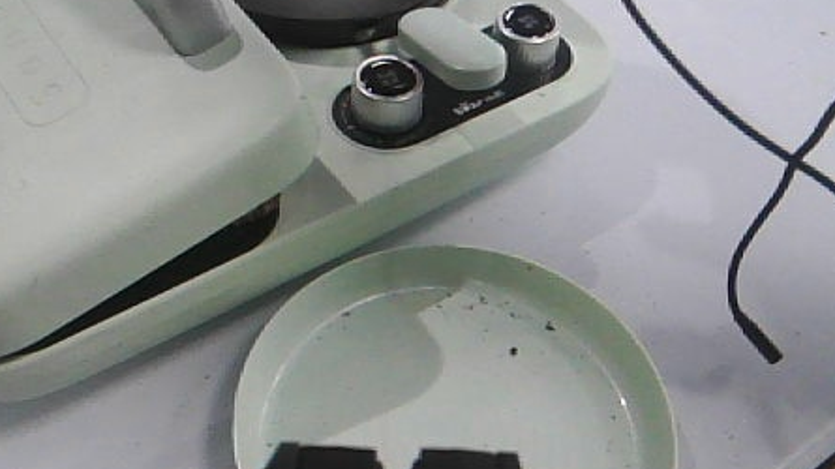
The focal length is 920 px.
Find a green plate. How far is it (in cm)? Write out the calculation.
Pixel: (417, 347)
Edge pixels: (262, 333), (674, 461)
Apparent size = √((674 − 262)² + (461 − 333)²) = 431 px
True size ≈ 18.3 cm
Depth = focal length × true size / apparent size = 920 × 18.3 / 431 = 39.1 cm
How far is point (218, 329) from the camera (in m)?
0.426
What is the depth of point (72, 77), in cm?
35.2
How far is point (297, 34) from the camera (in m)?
0.453
